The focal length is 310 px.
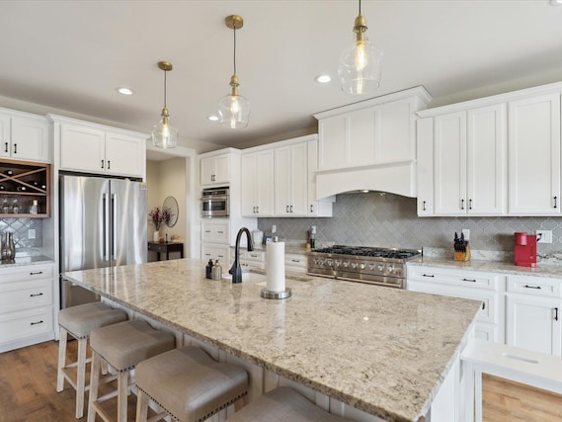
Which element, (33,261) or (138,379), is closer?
(138,379)

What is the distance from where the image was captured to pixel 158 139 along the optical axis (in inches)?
97.8

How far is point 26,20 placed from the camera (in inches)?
82.9

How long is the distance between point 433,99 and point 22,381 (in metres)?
4.67

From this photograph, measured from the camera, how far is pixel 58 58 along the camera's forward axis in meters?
2.59

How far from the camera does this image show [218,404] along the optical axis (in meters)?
1.22

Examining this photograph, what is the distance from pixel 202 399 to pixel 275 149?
144 inches

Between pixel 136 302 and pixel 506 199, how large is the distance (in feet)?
9.94

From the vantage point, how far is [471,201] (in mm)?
2890

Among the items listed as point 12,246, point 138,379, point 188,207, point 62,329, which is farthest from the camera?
point 188,207

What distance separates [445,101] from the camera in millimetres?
3314

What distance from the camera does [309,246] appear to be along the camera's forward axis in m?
4.26

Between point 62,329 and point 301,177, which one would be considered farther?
point 301,177

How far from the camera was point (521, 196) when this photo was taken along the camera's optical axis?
264 cm

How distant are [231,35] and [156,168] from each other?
538cm

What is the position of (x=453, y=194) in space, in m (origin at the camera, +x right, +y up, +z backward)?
(1.70, 0.17, -2.99)

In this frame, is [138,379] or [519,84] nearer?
[138,379]

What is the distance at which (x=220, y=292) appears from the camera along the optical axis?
1754 mm

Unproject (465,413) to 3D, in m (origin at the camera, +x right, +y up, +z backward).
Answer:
(0.77, -0.85, -1.27)

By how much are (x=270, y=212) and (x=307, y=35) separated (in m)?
2.68

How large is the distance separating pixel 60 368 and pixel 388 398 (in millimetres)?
2616

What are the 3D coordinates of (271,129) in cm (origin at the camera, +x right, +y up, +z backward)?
(-14, 121, -461)

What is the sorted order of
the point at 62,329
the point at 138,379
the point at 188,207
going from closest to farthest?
the point at 138,379 → the point at 62,329 → the point at 188,207
